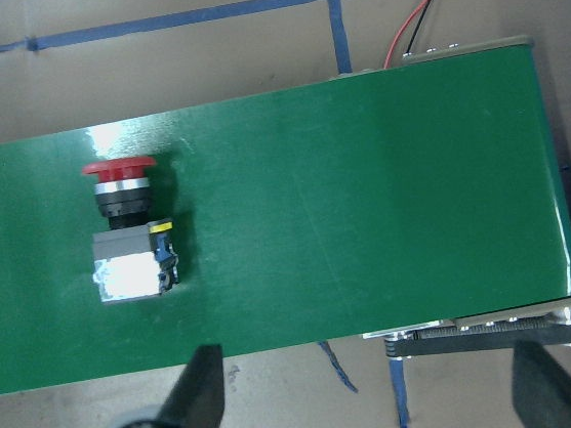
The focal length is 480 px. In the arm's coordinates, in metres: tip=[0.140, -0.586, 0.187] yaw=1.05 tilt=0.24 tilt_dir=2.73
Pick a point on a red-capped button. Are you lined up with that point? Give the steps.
Red-capped button: pixel (119, 169)
Spot straight below the gripper: (358, 307)
Error right in the image ~ -0.135 m
Error up in the image ~ 0.083 m
Image right, in the arm's axes = (cos(yaw), sin(yaw)) = (cos(1.05), sin(1.05)) = (0.498, 0.867)
Image up, in the arm's axes = (-sin(yaw), cos(yaw)) = (-0.867, 0.498)
Move = error right * image right + error up * image up = -0.135 * (0.498, 0.867) + 0.083 * (-0.867, 0.498) = (-0.139, -0.076) m
Target = tip + move = (0.140, -0.586) + (-0.139, -0.076) = (0.001, -0.662) m
Length of the move = sqrt((-0.139)**2 + (-0.076)**2) = 0.158 m
Lined up (within 0.02 m)? 0.158 >= 0.02, so no
